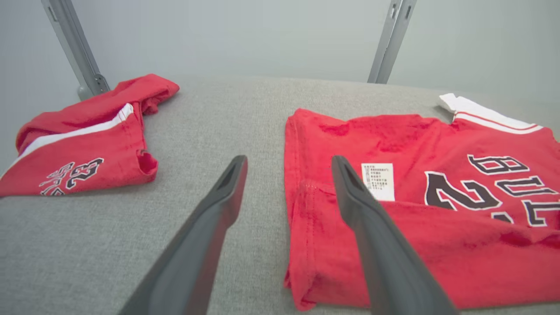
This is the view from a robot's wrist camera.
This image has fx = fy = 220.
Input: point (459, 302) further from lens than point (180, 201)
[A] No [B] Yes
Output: A
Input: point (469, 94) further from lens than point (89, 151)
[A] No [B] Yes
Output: B
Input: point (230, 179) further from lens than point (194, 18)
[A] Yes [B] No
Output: B
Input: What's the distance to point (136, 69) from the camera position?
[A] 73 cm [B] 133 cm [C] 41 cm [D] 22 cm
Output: A
